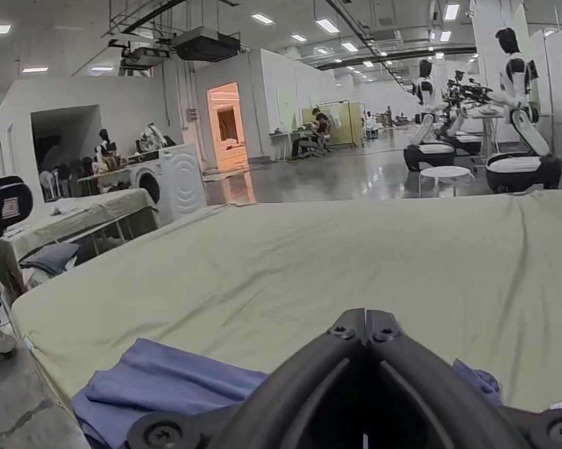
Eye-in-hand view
### Looking at this photo, would you say the spot at (472, 367) is nearer to the camera than the spot at (556, 118)? (yes/no)
yes

### how far is the spot at (166, 235) from the spot at (384, 109) in real life
Reply in plain English.
Straight line: 25.0 feet.

### I need to know if the spot at (476, 148) is closer than 7.3 feet to the camera. (yes/no)
no

